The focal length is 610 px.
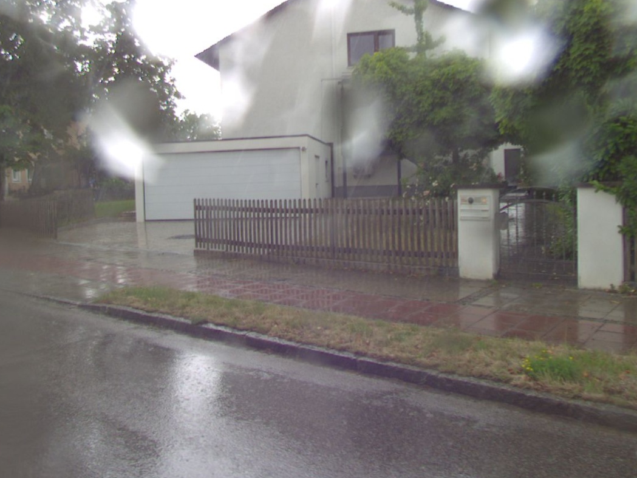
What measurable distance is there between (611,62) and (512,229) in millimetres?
2376

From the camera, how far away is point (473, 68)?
12.5 m

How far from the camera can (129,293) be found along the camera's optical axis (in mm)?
8674

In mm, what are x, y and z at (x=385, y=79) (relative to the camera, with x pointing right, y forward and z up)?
(1429, 12948, 3333)

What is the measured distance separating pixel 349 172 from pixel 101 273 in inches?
616

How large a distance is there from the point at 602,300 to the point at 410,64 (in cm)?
694

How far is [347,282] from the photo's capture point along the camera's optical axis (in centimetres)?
988

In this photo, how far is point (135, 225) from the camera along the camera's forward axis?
20.2 metres

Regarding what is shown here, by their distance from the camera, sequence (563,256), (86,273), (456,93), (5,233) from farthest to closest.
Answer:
(5,233)
(456,93)
(86,273)
(563,256)

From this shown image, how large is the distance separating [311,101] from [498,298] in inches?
705

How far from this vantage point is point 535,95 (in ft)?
28.1

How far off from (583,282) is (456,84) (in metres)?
5.59

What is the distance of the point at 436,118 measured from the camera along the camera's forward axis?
12413 millimetres

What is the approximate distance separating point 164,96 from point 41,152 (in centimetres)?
529

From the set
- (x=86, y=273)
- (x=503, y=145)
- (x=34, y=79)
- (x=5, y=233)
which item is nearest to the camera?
(x=86, y=273)

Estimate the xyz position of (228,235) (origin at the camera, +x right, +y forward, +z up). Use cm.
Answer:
(-177, 1168, 6)

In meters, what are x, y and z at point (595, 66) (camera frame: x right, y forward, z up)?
(3.38, 7.65, 2.07)

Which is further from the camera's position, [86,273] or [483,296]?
[86,273]

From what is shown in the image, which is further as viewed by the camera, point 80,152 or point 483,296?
point 80,152

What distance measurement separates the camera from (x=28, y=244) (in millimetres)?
15790

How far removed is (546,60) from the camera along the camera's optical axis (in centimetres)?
822

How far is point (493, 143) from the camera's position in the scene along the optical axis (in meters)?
13.3

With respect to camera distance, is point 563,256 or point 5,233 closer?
point 563,256
